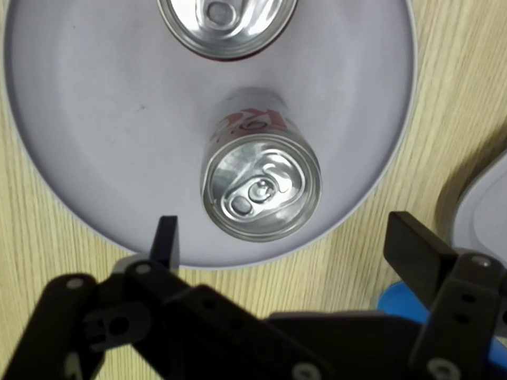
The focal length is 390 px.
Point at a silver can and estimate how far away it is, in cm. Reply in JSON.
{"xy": [226, 29], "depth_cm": 15.0}
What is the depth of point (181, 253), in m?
0.305
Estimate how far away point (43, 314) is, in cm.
9.6
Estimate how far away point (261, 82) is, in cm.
25.8
